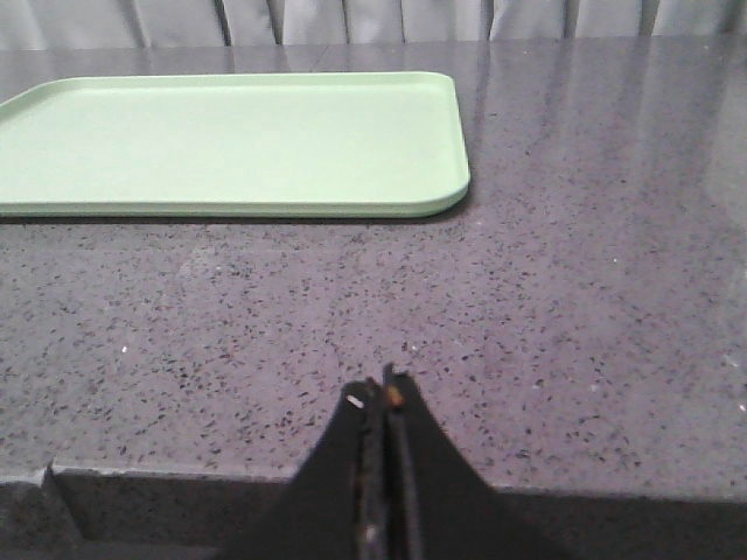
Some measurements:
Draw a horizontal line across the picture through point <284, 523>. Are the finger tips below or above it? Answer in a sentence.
The finger tips appear above point <284, 523> in the picture.
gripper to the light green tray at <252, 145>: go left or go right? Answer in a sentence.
With respect to the fingers, the light green tray at <252, 145> is located on the left.
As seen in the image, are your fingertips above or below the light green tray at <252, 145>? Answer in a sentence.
The fingertips appear below the light green tray at <252, 145> in the image.
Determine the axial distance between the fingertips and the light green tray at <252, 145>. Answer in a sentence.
Along the tool axis, the light green tray at <252, 145> sits beyond the tool tip by 312 millimeters.
